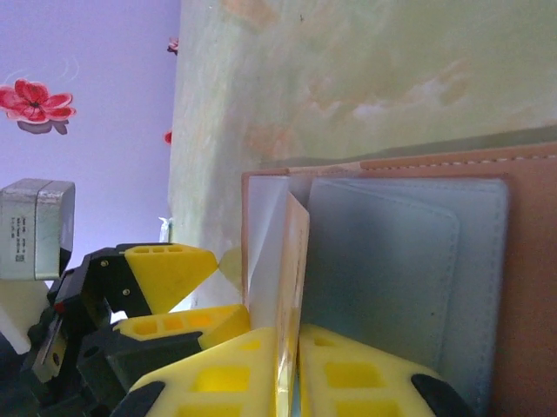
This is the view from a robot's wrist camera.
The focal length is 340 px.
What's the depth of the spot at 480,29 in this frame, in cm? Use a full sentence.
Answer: From the viewpoint of this photo, the spot at 480,29 is 7.1 cm away.
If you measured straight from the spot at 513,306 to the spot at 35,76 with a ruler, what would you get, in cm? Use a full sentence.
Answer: The direct distance between the spot at 513,306 and the spot at 35,76 works out to 72.5 cm.
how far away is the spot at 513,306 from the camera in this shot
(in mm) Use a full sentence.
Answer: The spot at 513,306 lies at roughly 60 mm from the camera.
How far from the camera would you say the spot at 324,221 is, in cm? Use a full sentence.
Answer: In this image, the depth of the spot at 324,221 is roughly 11.6 cm.
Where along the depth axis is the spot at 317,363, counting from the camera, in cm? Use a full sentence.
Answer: The spot at 317,363 appears at a camera distance of 6.9 cm.
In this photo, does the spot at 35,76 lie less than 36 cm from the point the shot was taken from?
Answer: No.
